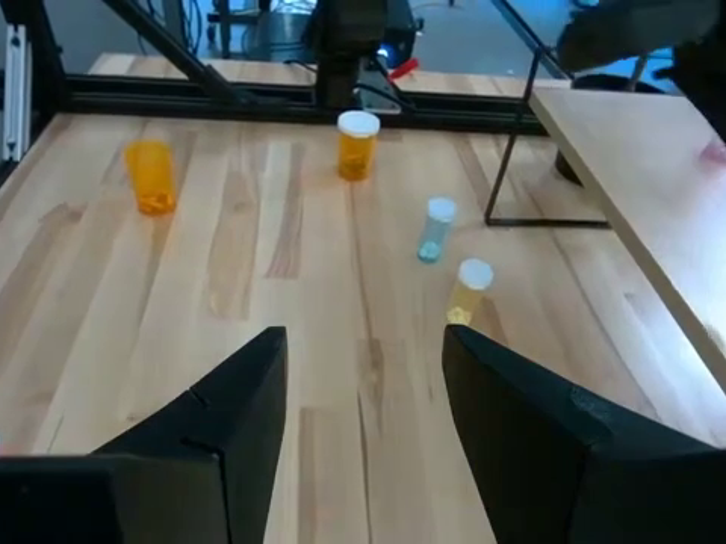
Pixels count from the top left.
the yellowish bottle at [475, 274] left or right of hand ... right
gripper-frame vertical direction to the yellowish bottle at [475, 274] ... down
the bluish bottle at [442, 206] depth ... 44cm
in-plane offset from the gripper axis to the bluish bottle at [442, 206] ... right: 9cm, then down: 5cm
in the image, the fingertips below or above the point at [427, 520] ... above
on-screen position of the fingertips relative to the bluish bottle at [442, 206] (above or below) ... below
